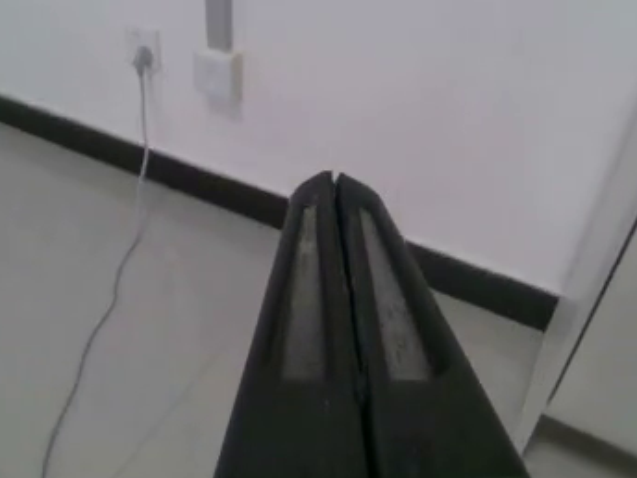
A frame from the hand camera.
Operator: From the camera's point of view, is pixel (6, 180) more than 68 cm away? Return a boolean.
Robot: true
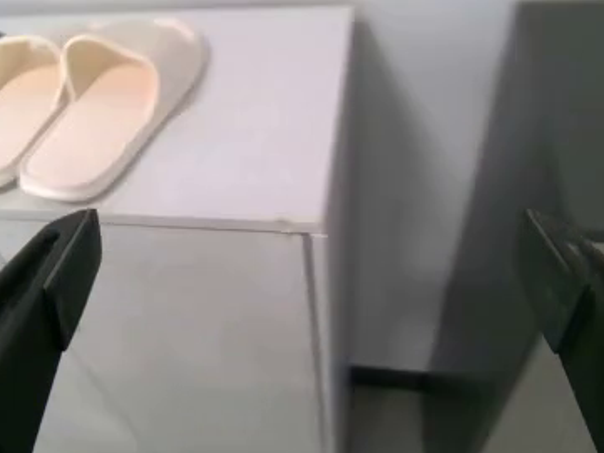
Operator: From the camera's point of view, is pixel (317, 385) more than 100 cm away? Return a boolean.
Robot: false
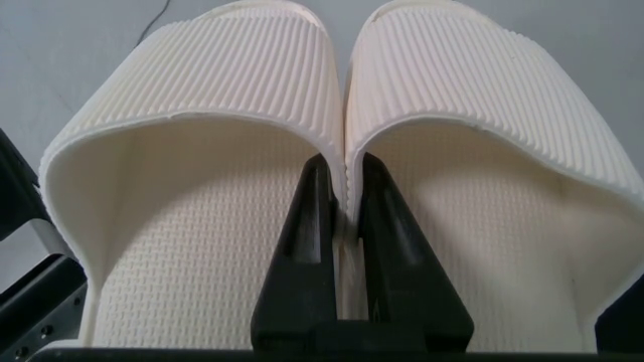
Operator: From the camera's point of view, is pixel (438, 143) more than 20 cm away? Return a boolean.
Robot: false
